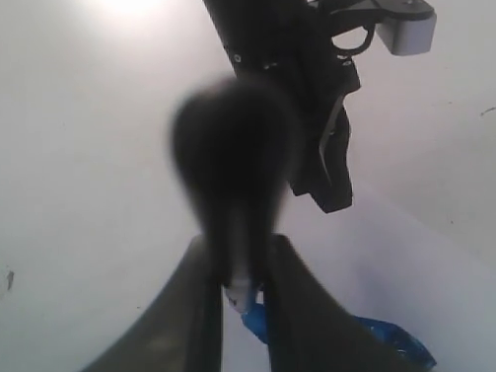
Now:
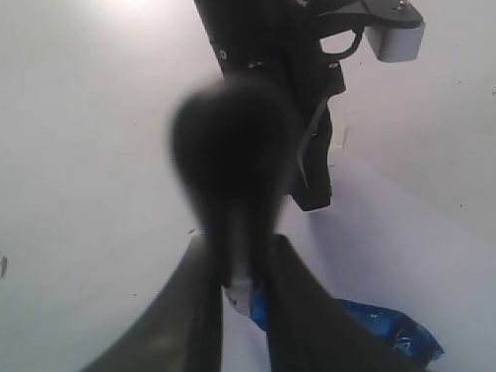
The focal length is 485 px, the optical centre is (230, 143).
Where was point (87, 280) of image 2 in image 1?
[91, 294]
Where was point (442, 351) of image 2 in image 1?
[434, 363]
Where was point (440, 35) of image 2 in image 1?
[433, 52]
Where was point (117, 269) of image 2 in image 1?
[121, 283]
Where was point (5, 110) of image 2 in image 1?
[9, 124]
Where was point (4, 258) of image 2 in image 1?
[10, 272]
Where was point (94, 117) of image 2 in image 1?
[96, 132]
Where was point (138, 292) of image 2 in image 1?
[141, 305]
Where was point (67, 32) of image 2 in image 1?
[69, 47]
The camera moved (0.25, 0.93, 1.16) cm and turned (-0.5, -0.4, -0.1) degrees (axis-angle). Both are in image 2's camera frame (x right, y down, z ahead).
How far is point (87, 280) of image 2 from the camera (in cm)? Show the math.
In image 1: (91, 294)
Lens distortion: small
Corrected for the turn = (91, 294) rotated by (0.5, 0.4, 0.1) degrees = (95, 289)
Shift in y = 289 - 280 = 9 px, too small to triangulate
Depth: about 36.8 cm
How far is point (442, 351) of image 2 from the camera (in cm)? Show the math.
In image 1: (434, 363)
Lens distortion: small
Corrected for the turn = (434, 363) rotated by (0.5, 0.4, 0.1) degrees = (437, 359)
Shift in y = 359 - 351 = 8 px, too small to triangulate
Depth: about 29.6 cm
